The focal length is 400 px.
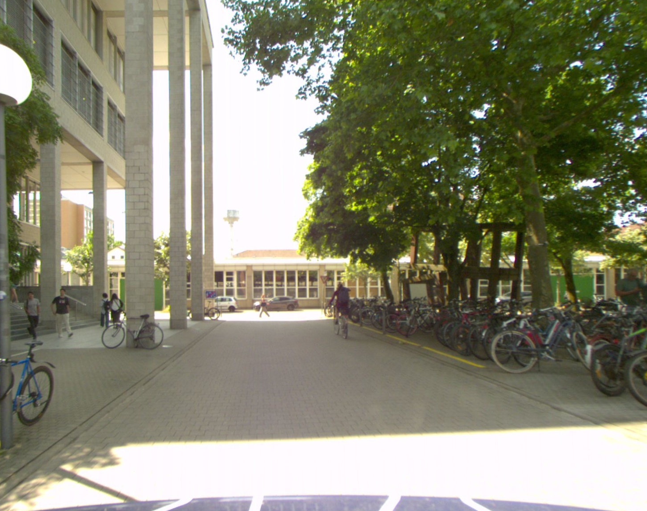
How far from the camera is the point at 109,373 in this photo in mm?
7587

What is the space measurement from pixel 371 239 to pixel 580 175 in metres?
7.95

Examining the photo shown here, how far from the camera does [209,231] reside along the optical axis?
2693 centimetres

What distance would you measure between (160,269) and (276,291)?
40.5 feet

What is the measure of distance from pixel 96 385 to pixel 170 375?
1.54 metres

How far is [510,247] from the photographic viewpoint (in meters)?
25.7

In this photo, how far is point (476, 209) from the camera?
2047cm

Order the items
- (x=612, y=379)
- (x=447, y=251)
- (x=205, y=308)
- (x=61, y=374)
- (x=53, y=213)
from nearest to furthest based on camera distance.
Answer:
(x=612, y=379) → (x=61, y=374) → (x=447, y=251) → (x=53, y=213) → (x=205, y=308)

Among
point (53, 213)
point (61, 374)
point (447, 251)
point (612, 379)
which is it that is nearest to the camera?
point (612, 379)

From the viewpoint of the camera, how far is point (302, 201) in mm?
27003

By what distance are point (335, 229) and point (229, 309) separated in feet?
77.7

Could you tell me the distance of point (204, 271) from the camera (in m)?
21.7

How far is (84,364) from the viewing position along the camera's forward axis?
27.4 feet

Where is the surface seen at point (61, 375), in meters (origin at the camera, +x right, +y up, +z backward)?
(-5.24, -2.37, -7.17)

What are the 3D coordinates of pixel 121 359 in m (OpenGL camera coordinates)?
(-4.98, -2.52, -9.04)

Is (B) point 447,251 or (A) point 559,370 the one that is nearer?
(A) point 559,370

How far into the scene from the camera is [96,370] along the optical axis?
7.78 meters

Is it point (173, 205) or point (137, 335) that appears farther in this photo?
point (173, 205)

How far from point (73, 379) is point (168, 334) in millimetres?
7940

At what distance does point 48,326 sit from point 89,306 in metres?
5.50

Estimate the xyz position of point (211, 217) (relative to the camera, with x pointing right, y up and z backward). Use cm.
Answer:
(-779, 257, -2706)

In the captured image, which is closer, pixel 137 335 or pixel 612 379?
pixel 612 379

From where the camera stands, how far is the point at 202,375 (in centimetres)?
772
